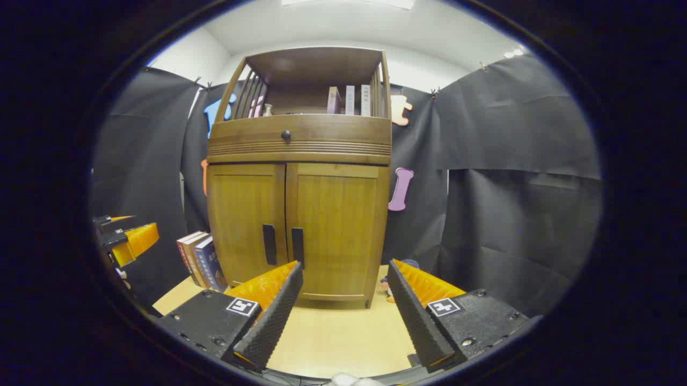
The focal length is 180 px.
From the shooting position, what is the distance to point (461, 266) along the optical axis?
77.6 centimetres

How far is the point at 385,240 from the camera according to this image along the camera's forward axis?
1.095m

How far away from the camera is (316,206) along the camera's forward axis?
1.513 ft

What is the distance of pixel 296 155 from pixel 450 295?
45.8 centimetres

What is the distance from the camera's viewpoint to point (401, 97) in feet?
3.250

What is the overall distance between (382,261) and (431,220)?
0.481 meters

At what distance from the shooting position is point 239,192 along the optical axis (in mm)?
445

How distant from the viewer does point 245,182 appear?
443mm

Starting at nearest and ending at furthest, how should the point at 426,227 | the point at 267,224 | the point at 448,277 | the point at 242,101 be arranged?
the point at 267,224, the point at 242,101, the point at 448,277, the point at 426,227

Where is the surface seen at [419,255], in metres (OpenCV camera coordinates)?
(0.552, 0.490, 1.115)

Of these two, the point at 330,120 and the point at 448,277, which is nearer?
the point at 330,120

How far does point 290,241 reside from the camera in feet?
1.544

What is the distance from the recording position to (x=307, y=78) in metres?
0.677

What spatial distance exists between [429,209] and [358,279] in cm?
83.5

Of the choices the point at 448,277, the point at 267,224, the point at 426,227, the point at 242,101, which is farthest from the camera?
the point at 426,227

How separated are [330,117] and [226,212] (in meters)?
0.452

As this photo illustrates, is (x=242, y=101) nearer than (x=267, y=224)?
No

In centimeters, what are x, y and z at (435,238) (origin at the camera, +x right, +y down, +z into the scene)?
(66.3, 34.0, 110.3)

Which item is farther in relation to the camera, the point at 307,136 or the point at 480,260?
the point at 480,260

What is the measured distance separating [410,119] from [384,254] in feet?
3.585

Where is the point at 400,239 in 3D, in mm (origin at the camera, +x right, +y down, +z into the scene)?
(386, 332, 1105)

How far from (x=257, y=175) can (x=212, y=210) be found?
0.222 meters

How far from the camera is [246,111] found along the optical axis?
609mm
